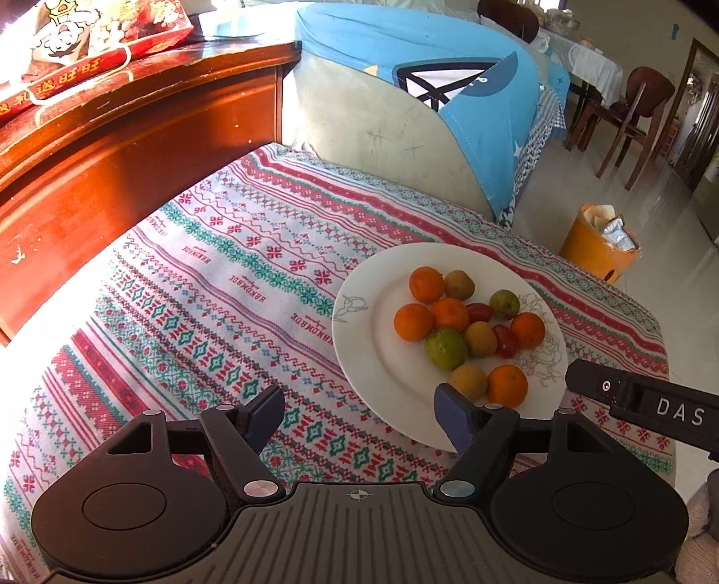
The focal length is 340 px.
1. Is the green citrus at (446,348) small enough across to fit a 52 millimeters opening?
yes
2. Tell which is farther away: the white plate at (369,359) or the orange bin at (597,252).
the orange bin
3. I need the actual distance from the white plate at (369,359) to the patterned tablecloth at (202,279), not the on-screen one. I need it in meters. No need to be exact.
approximately 0.16 meters
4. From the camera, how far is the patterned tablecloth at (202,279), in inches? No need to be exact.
approximately 11 inches
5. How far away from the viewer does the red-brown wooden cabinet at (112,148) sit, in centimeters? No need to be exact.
approximately 22 centimeters
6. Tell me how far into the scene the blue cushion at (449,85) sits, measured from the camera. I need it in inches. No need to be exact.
approximately 11 inches
